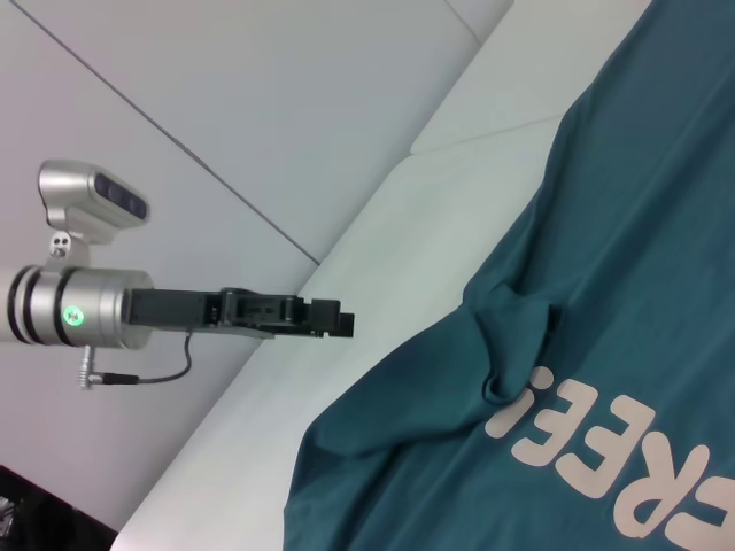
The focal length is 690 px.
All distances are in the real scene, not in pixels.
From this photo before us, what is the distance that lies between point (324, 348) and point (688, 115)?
1.282 feet

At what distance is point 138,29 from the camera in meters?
0.781

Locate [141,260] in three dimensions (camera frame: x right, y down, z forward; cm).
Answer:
(-26.7, -2.2, 80.3)

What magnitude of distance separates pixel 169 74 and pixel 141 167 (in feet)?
0.363

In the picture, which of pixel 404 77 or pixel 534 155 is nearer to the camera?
pixel 534 155

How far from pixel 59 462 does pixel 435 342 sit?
51.9 cm

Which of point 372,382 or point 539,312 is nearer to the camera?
point 539,312

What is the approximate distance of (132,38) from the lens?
779 millimetres

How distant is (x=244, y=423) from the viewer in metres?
0.734

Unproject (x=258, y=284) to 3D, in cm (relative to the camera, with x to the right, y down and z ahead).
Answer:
(-14.3, 0.7, 86.3)

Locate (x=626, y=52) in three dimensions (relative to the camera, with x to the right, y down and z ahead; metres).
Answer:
(0.209, -0.188, 0.581)

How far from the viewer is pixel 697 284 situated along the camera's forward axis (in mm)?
367

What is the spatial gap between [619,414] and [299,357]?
43.5cm

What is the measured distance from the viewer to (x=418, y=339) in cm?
50.7

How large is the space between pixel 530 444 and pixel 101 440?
58.6cm

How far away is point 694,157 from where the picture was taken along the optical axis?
43.1cm

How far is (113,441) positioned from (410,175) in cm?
46.7

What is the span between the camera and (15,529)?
1.645 meters

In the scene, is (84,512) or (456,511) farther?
(84,512)

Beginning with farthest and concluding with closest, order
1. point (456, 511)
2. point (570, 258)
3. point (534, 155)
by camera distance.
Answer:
1. point (534, 155)
2. point (570, 258)
3. point (456, 511)

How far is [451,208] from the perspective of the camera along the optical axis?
0.682 metres

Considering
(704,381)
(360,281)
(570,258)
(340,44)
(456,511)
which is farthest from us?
(340,44)

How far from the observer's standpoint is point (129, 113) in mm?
784
